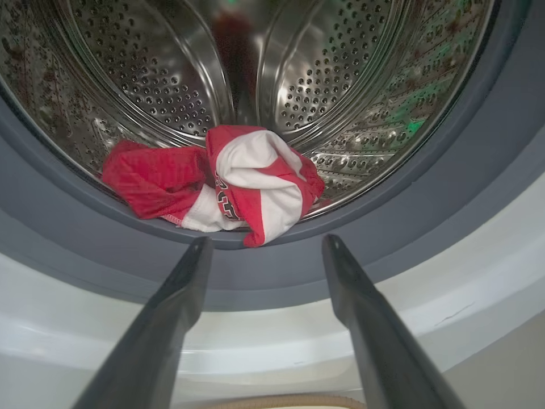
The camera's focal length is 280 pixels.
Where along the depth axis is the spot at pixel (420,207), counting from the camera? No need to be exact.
17 centimeters.

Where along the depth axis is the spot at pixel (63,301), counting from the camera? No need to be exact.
17 centimeters.

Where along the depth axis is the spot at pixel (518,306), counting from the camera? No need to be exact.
22 centimeters.

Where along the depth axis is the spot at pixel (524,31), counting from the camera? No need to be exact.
12 centimeters.

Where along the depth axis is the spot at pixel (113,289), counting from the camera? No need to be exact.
17 centimeters.

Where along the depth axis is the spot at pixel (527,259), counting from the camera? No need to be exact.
18 centimeters.

